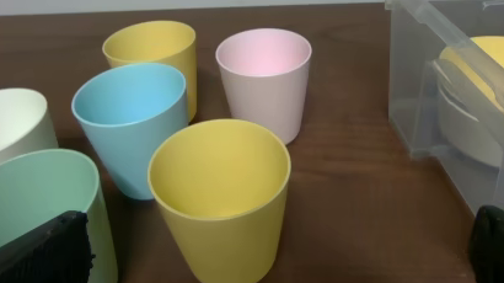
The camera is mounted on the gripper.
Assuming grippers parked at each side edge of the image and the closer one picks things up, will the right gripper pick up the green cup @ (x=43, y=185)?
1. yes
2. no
2. no
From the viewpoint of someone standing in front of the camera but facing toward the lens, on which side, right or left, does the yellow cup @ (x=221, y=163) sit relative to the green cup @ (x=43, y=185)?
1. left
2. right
1. left
